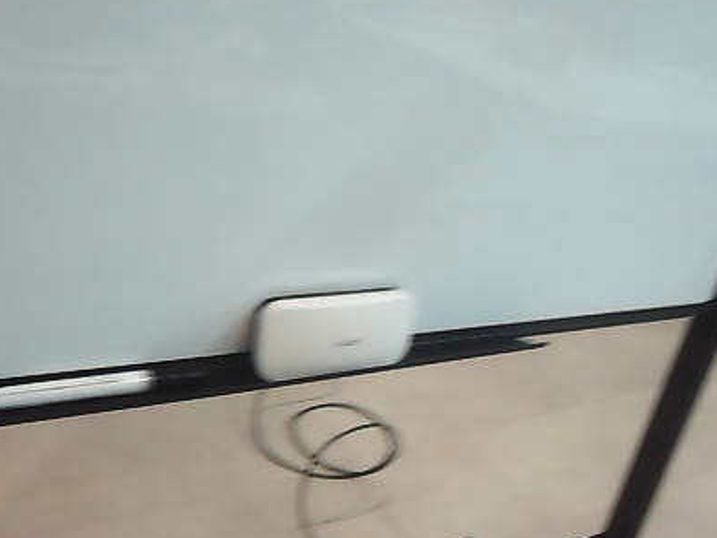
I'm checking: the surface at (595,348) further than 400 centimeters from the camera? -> no
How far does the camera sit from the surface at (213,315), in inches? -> About 22.9 inches.
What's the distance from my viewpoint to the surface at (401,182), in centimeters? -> Somewhere near 61.4 centimeters.
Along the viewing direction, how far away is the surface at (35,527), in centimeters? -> Close to 134.1 centimeters.
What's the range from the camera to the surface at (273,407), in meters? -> About 1.771 meters from the camera.
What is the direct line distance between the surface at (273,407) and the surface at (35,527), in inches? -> About 22.0 inches apart.
